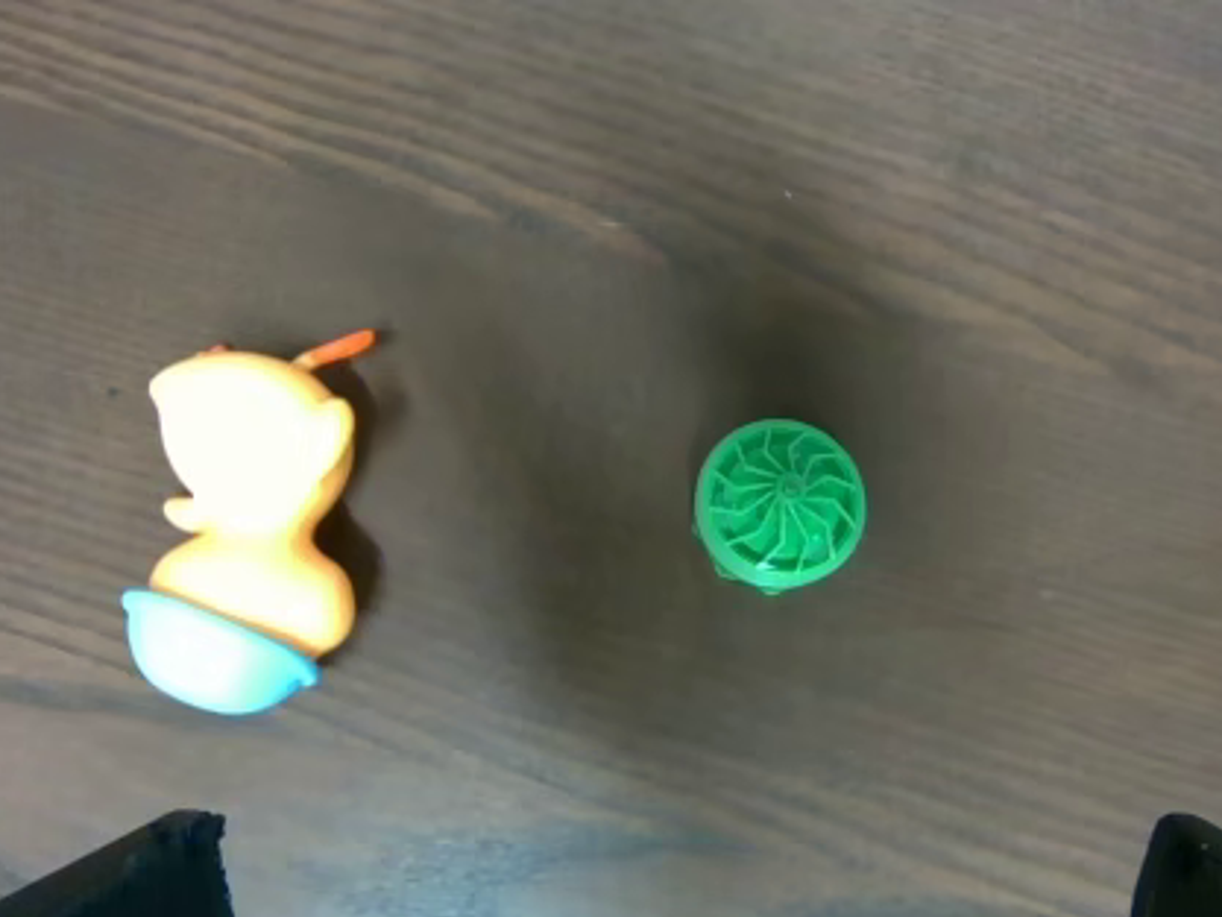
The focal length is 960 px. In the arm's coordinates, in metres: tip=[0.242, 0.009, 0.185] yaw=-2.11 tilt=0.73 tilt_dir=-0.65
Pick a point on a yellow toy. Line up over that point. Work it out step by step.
Yellow toy: at (241, 610)
Going straight down, the gripper lands at: (603, 815)
Error right in the picture ≈ -0.097 m
Error up in the picture ≈ 0.051 m
Picture right, in the arm's axes = (cos(yaw), sin(yaw)) = (cos(-2.11), sin(-2.11)) = (-0.513, -0.858)
Picture up, in the arm's axes = (-sin(yaw), cos(yaw)) = (0.858, -0.513)
Move = error right × picture right + error up × picture up = -0.097 × (-0.513, -0.858) + 0.051 × (0.858, -0.513) = (0.094, 0.057) m
New position = tip + move = (0.242, 0.009) + (0.094, 0.057) = (0.336, 0.066) m
Length of the move = √(0.094² + 0.057²) = 0.110 m
Lined up before moving (within 0.02 m)? 0.110 ≥ 0.02, so no
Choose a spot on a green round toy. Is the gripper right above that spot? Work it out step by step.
Green round toy: at (783, 508)
Going straight down, the gripper lands at: (603, 815)
Error right in the picture ≈ 0.050 m
Error up in the picture ≈ 0.087 m
Picture right, in the arm's axes = (cos(yaw), sin(yaw)) = (cos(-2.11), sin(-2.11)) = (-0.513, -0.858)
Picture up, in the arm's axes = (-sin(yaw), cos(yaw)) = (0.858, -0.513)
Move = error right × picture right + error up × picture up = 0.050 × (-0.513, -0.858) + 0.087 × (0.858, -0.513) = (0.049, -0.088) m
New position = tip + move = (0.242, 0.009) + (0.049, -0.088) = (0.291, -0.079) m
Length of the move = √(0.049² + (-0.088)²) = 0.101 m
Lined up (within 0.02 m)? 0.101 ≥ 0.02, so no
